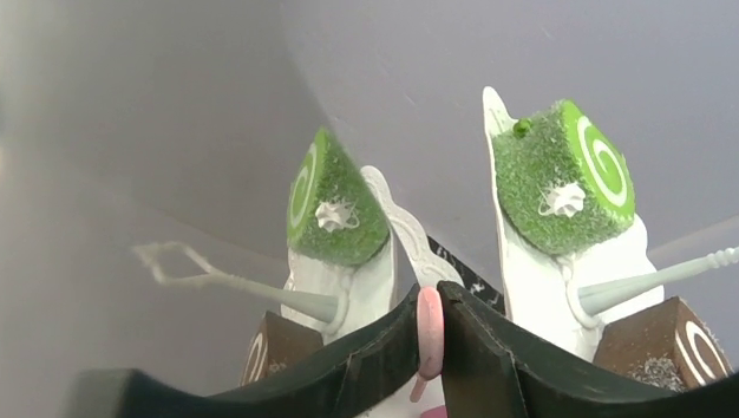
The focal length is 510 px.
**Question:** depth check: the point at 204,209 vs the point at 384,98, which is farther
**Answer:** the point at 384,98

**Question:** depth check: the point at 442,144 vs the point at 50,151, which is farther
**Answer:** the point at 442,144

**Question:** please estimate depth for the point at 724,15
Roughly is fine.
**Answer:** 43 cm

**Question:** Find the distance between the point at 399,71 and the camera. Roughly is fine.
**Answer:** 51 cm

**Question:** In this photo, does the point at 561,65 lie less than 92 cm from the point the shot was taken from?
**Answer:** yes

